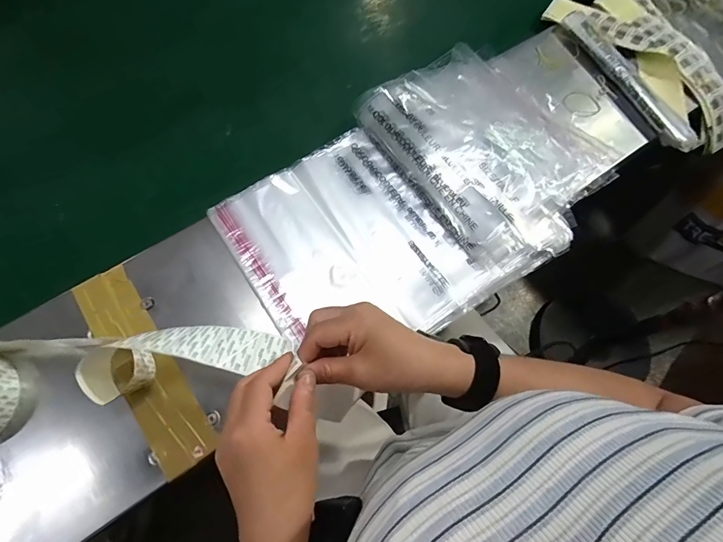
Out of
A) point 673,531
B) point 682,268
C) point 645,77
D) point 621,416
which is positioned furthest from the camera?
point 682,268

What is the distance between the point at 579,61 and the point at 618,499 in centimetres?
65.5

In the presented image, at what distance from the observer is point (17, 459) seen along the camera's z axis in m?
0.394

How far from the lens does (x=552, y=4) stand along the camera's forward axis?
650 mm

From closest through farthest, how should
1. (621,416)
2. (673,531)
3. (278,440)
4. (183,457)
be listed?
(673,531) < (621,416) < (278,440) < (183,457)

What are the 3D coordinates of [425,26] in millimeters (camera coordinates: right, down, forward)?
(129, -494, 805)

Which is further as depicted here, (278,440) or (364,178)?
(364,178)

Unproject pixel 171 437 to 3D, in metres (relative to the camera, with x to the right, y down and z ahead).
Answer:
(-0.193, 0.169, 0.404)

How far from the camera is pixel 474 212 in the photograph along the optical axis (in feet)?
1.554

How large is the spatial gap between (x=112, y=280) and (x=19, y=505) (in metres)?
0.232

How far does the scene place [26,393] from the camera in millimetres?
421

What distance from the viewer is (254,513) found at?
0.260 m

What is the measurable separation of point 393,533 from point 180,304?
1.176ft

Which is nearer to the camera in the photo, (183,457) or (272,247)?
(183,457)

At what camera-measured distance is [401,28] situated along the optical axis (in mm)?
834

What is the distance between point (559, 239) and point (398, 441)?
1.027 ft

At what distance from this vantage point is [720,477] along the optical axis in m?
0.168

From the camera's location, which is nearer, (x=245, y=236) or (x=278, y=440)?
(x=278, y=440)

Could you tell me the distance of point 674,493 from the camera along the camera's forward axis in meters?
0.168

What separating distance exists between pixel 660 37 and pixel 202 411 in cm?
83.9

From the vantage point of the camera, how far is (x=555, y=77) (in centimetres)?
59.8

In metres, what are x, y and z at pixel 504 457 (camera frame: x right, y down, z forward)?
(0.071, 0.093, 0.198)

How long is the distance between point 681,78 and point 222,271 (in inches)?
27.95
